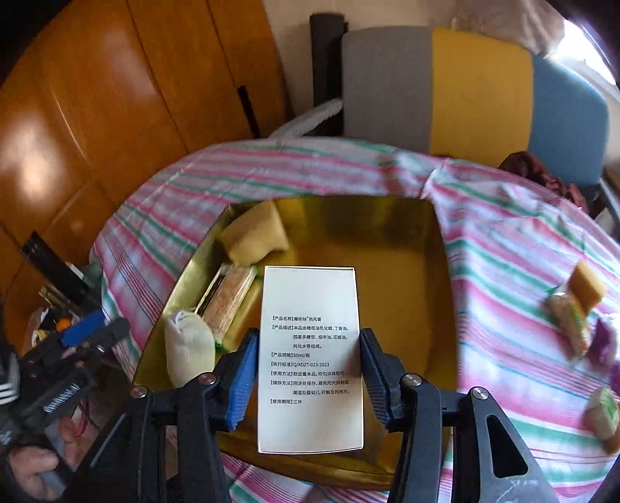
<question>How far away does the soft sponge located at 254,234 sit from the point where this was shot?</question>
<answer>The camera is separated from the soft sponge located at 254,234 by 27.8 cm.</answer>
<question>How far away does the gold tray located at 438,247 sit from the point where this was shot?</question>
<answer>The camera is separated from the gold tray located at 438,247 by 21.4 cm.</answer>
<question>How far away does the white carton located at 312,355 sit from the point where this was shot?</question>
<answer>The camera is separated from the white carton located at 312,355 by 10.7 cm.</answer>
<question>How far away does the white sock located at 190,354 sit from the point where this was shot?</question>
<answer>The camera is separated from the white sock located at 190,354 by 17.5 cm.</answer>
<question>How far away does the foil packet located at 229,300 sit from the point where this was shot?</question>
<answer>The camera is separated from the foil packet located at 229,300 by 25.0 cm.</answer>
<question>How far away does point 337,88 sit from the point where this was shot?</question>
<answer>The camera is separated from point 337,88 by 82.8 cm.</answer>
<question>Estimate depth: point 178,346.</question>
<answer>Relative to the camera, point 178,346 sits at a depth of 18.7 cm.</answer>
